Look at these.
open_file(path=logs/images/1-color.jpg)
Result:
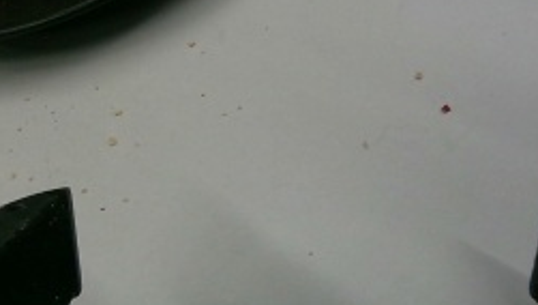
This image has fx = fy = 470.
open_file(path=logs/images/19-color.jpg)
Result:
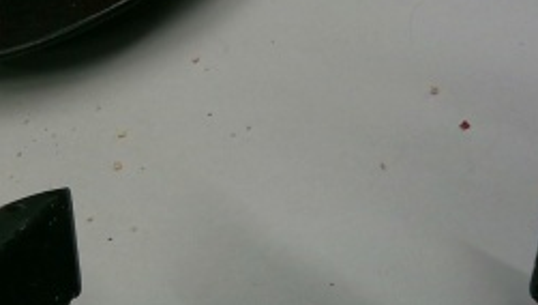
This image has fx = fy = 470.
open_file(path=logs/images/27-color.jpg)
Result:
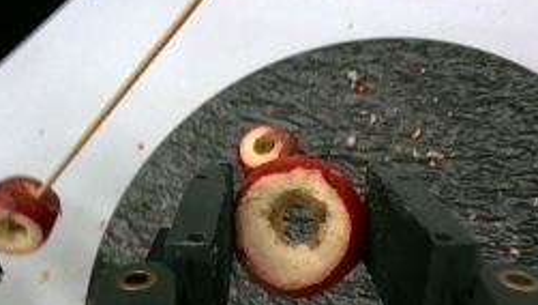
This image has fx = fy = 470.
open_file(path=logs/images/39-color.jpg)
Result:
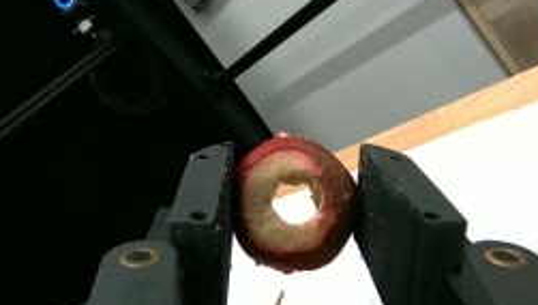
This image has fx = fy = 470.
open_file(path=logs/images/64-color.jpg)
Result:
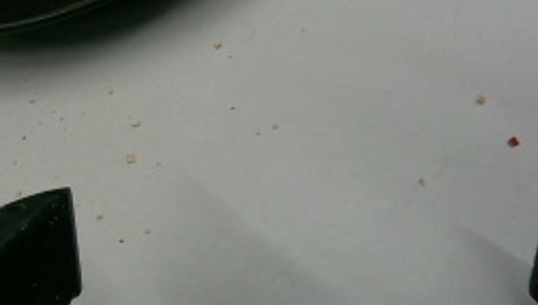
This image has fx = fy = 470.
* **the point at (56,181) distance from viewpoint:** 14.0 centimeters
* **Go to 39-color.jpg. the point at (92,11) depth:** 137.9 centimeters
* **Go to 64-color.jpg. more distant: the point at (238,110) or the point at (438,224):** the point at (238,110)
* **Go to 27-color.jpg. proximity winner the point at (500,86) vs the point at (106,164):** the point at (500,86)
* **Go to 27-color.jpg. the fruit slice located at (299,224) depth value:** 19.7 centimeters
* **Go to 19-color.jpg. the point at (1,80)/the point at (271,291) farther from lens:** the point at (1,80)
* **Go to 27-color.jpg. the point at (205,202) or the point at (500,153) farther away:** the point at (500,153)
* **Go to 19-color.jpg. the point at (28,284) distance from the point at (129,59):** 12.6 centimeters
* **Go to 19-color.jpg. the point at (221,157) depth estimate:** 14.4 centimeters
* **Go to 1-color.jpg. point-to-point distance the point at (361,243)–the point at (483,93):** 6.1 centimeters
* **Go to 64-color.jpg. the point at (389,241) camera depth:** 11.3 centimeters
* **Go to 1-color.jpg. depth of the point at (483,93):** 13.9 centimeters
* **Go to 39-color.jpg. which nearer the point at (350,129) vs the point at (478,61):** the point at (478,61)
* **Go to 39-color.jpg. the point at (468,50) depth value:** 136.5 centimeters
